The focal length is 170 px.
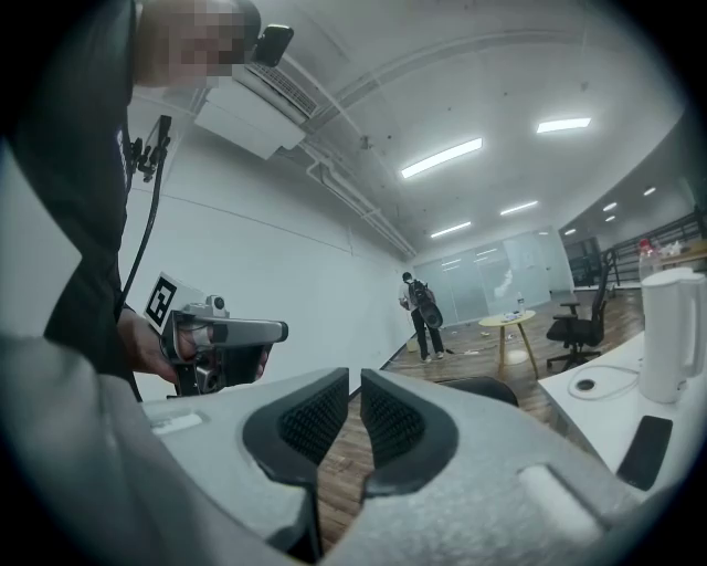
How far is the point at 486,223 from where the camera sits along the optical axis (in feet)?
14.88

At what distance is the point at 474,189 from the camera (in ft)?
11.66

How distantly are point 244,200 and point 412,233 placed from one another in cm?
527.1

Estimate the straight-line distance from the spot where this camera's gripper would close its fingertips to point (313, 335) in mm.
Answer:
1711

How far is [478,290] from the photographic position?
442.4 centimetres

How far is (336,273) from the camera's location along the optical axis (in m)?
2.30

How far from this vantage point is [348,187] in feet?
6.54

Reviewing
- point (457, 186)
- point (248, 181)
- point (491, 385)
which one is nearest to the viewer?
point (491, 385)

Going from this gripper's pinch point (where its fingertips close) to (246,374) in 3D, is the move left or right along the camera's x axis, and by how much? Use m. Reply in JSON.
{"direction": "left", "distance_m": 0.148}

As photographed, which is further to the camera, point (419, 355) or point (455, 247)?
point (455, 247)

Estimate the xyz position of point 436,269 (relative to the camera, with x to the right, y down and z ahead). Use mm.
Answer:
(2679, -487, 5180)

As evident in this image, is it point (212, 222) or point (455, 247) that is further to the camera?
point (455, 247)

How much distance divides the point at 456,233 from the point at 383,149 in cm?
395.3

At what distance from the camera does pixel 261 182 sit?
154.4cm

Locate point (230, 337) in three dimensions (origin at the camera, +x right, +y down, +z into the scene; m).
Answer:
(-0.134, 0.058, 0.149)

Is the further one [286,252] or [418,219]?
[418,219]

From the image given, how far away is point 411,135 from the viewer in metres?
1.99

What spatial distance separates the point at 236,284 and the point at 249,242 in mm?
410

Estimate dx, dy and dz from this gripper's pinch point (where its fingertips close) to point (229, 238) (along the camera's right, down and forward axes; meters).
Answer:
(-1.064, -0.439, 1.077)

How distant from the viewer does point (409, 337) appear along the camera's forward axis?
4.14 meters

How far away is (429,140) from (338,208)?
194.1cm

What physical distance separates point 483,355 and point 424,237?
4.56 metres

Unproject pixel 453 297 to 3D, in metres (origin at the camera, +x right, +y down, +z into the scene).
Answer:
(3.080, 0.443, 4.813)

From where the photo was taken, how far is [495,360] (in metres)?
1.76

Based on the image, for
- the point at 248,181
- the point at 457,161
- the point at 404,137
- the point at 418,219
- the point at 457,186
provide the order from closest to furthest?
the point at 248,181 → the point at 404,137 → the point at 457,161 → the point at 457,186 → the point at 418,219

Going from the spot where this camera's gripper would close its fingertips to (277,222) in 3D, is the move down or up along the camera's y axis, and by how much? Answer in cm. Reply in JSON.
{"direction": "up", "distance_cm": 71.6}

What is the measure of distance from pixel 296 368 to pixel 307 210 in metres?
1.91
